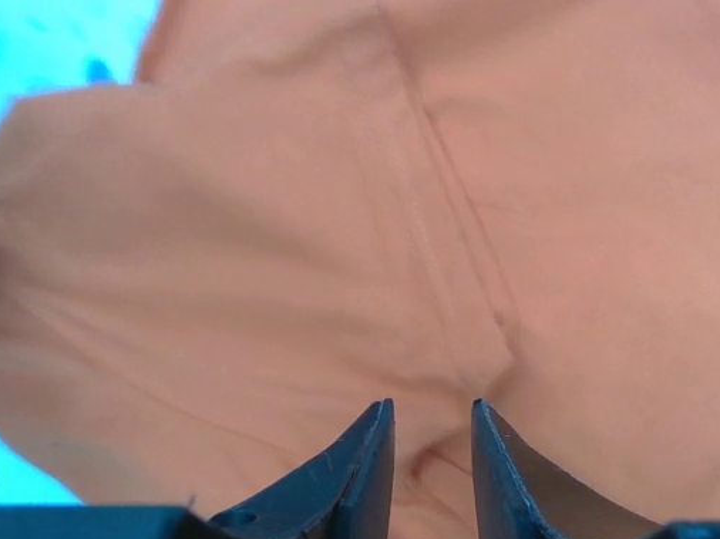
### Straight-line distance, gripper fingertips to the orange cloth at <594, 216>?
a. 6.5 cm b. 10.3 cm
b.

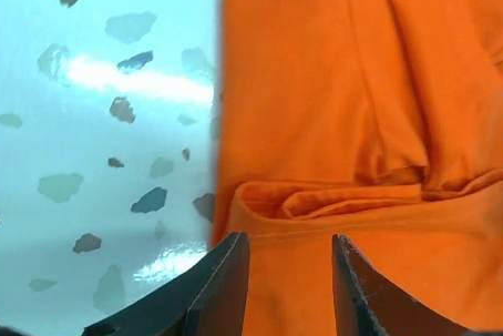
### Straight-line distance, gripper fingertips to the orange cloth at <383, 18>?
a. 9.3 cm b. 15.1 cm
b.

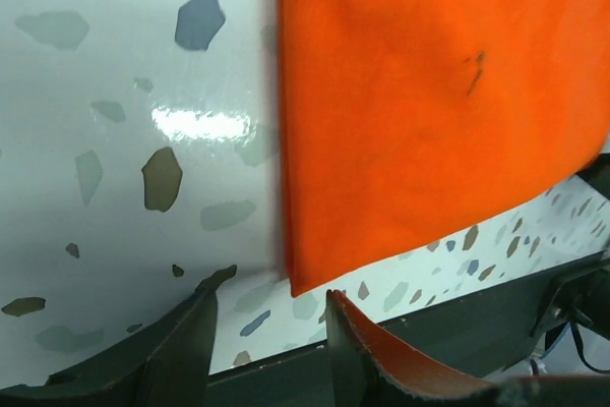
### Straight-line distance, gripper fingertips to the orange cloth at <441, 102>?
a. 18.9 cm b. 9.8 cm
b.

